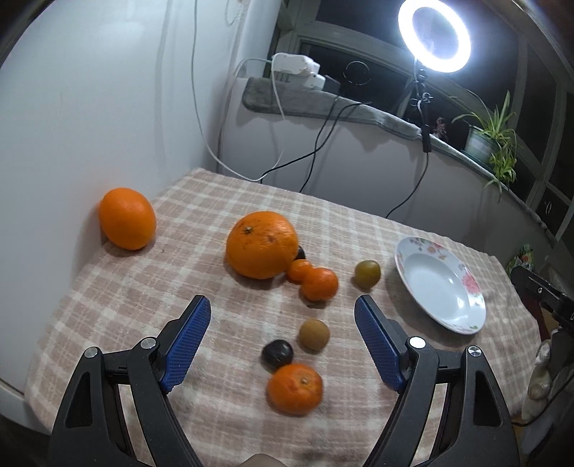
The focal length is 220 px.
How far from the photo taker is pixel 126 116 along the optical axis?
0.597 feet

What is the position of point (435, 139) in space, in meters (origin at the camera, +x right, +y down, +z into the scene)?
(0.380, -0.246, 0.415)

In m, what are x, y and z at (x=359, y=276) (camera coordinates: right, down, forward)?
(0.087, 0.044, 0.239)

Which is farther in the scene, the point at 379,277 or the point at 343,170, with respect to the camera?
the point at 343,170

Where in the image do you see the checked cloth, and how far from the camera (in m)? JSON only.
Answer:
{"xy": [107, 298], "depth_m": 0.155}

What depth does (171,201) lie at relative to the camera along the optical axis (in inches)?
11.76

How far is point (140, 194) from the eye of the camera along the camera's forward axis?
213 millimetres

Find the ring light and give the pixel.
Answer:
[433,36]

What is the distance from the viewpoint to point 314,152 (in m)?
0.496

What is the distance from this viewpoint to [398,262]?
0.812ft

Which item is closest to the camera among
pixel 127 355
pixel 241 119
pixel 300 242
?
pixel 127 355

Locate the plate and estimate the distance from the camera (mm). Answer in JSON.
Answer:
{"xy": [462, 323], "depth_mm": 198}

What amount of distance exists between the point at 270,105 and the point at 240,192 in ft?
0.793

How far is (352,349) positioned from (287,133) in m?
0.469

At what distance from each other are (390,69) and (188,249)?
135.9cm

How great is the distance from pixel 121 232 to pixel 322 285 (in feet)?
0.701

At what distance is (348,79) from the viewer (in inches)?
38.77

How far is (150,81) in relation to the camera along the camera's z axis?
0.627 feet

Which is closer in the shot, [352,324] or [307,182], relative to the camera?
[352,324]

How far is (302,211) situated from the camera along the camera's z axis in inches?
13.71
